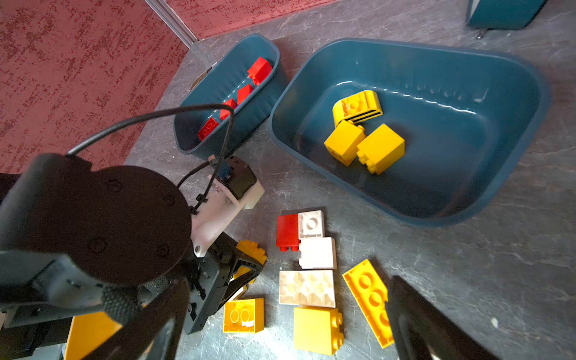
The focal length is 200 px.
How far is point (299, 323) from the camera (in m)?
0.202
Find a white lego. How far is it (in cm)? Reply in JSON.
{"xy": [307, 286], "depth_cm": 22.1}
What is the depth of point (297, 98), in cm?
30.3
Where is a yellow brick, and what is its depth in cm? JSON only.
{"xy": [381, 149], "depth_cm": 22.4}
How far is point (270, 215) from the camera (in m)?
0.303
